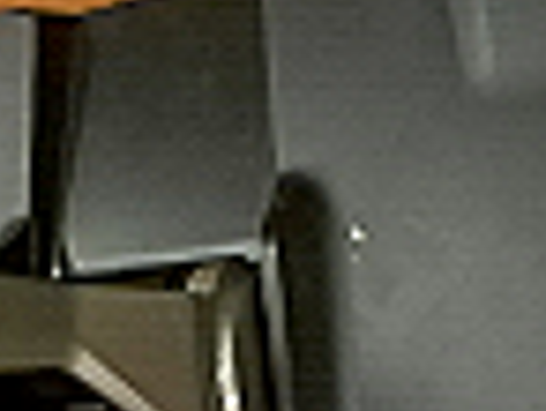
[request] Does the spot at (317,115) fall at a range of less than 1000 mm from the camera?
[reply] Yes
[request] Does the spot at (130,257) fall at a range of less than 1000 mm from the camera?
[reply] Yes
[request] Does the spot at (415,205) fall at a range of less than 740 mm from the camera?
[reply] Yes
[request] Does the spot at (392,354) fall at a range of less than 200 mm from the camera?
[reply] No
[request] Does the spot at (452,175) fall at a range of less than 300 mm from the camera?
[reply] No
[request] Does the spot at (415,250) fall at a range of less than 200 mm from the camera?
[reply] No
